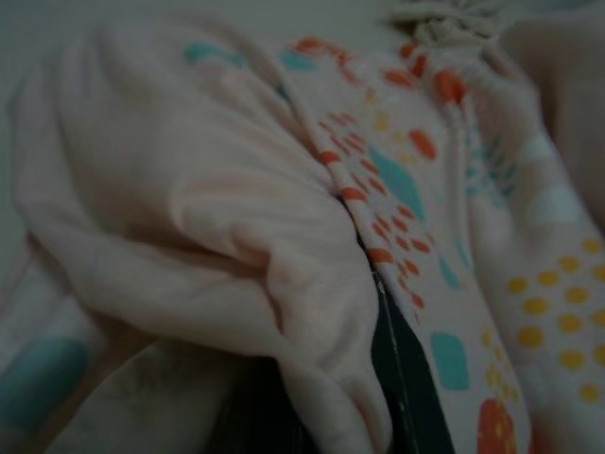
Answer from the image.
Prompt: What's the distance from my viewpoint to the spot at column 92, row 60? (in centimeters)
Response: 10.2 cm.

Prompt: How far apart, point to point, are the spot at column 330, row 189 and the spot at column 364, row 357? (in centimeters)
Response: 4.6 cm.

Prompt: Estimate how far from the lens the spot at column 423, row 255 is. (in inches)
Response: 4.4 in.

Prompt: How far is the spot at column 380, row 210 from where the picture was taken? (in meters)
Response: 0.110 m.

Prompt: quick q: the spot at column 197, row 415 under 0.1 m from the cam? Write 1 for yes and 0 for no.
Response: 1

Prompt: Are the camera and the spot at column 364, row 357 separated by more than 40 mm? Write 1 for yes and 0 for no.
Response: 1

